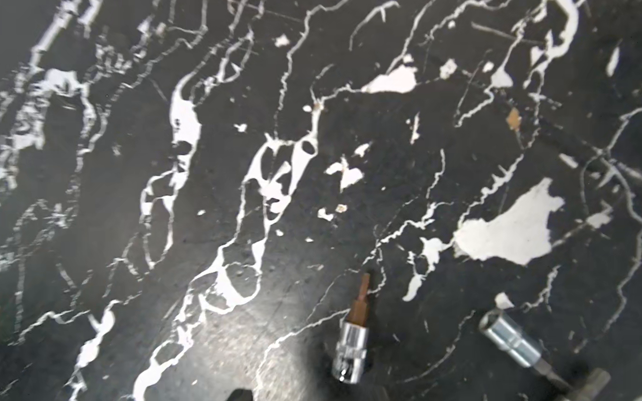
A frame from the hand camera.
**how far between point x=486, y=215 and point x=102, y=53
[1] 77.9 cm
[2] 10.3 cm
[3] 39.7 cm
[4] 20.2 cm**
4

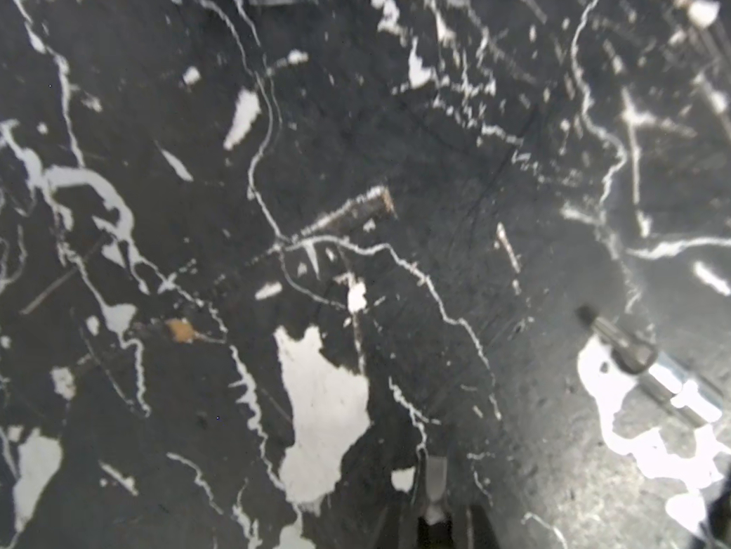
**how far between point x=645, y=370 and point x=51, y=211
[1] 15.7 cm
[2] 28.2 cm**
1

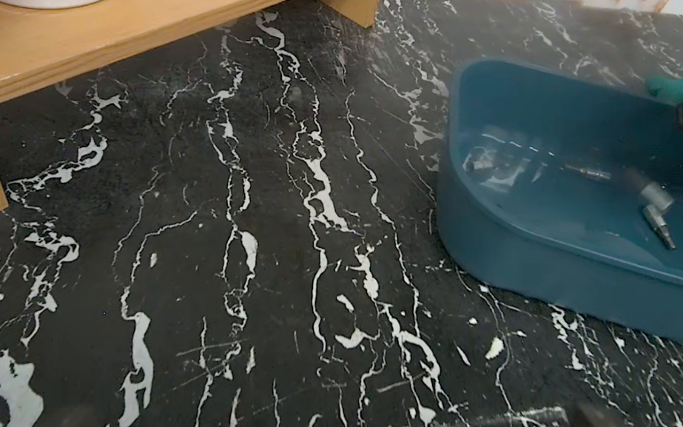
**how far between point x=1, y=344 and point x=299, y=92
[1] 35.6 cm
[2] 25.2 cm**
2

